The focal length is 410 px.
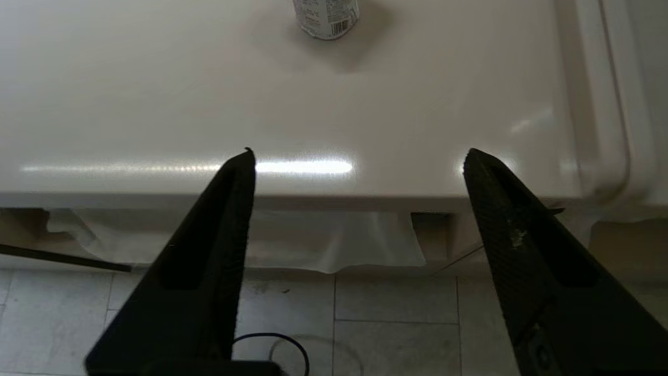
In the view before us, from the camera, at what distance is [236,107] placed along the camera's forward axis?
0.312 meters

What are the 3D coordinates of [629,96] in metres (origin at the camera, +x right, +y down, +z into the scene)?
(0.183, -0.057, 0.260)

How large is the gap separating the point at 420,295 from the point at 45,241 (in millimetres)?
893

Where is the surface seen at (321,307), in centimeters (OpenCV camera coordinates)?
(-3.4, 32.8, 116.0)

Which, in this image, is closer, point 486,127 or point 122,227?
point 486,127

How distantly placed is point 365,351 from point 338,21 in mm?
1000

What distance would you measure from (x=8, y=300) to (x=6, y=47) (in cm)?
123.0

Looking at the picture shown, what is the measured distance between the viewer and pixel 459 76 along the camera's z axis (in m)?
0.303

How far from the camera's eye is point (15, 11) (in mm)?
360

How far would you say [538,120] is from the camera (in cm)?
28.8

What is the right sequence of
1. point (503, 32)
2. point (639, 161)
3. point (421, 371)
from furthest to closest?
point (421, 371) → point (503, 32) → point (639, 161)

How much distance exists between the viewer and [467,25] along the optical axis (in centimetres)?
31.4

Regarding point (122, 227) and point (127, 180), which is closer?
point (127, 180)

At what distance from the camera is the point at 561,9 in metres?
0.301

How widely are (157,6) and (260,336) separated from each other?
0.989 meters

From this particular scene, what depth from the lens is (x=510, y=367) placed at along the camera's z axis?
1.084 metres

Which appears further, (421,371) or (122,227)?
(421,371)

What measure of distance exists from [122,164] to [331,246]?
48.1 centimetres

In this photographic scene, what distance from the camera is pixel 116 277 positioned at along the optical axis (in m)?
1.225

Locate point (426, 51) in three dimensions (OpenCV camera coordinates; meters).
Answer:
(0.068, -0.101, 0.311)

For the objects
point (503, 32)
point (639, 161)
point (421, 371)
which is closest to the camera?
point (639, 161)

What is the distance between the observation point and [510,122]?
289mm

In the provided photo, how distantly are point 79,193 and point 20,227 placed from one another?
645mm
